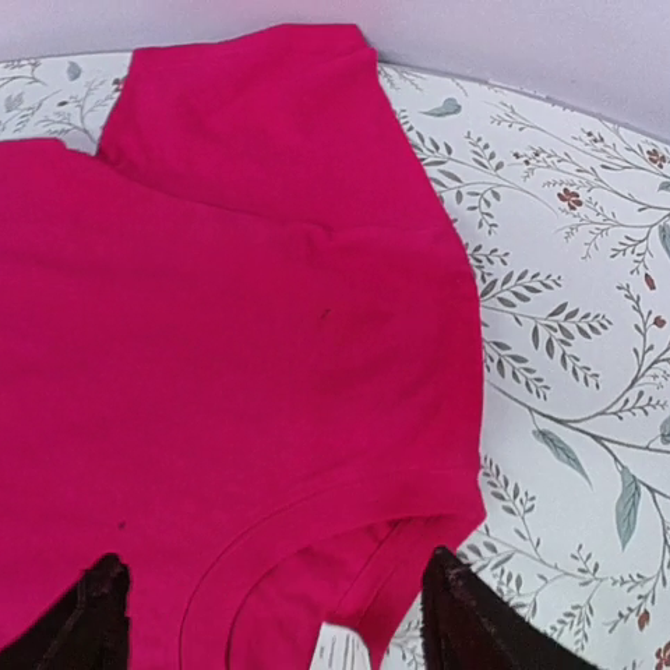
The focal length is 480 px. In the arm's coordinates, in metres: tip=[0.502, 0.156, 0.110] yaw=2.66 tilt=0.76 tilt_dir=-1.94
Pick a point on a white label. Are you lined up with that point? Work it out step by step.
White label: at (342, 649)
Going straight down, the gripper lands at: (300, 528)
Gap right in the picture: about 0.017 m
Gap up in the picture: about -0.053 m
Picture right, in the arm's axes = (cos(yaw), sin(yaw)) = (cos(2.66), sin(2.66)) = (-0.886, 0.463)
Picture up, in the arm's axes = (-sin(yaw), cos(yaw)) = (-0.463, -0.886)
Move = gap right * picture right + gap up * picture up = 0.017 * (-0.886, 0.463) + (-0.053) * (-0.463, -0.886) = (0.009, 0.055) m
Goal = tip + move = (0.502, 0.156) + (0.009, 0.055) = (0.511, 0.211) m
Distance to move = sqrt(0.009^2 + 0.055^2) = 0.056 m
Lined up (within 0.02 m)? 0.056 >= 0.02, so no
